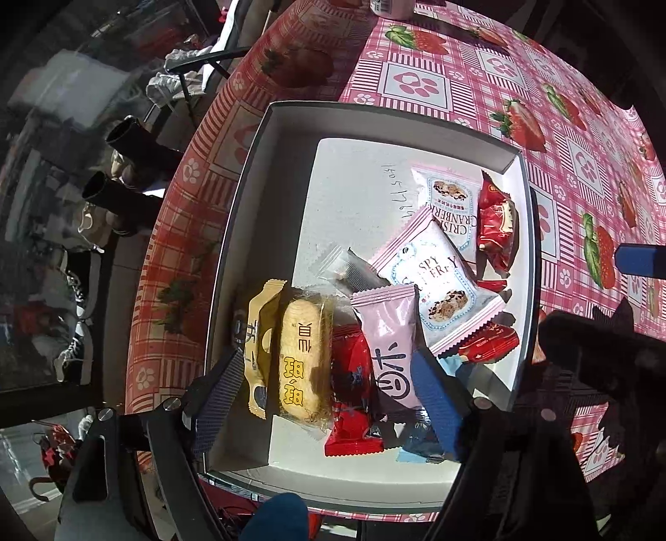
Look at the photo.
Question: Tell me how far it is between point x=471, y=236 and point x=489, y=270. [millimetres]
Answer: It's about 37 mm.

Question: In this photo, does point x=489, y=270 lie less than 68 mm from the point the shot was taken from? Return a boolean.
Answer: False

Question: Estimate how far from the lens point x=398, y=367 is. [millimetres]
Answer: It's about 142 mm away.

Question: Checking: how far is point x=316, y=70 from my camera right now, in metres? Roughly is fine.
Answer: I'd estimate 0.20 m.

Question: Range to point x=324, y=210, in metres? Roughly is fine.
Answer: Roughly 0.18 m.

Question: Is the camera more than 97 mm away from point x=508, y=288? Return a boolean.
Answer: True

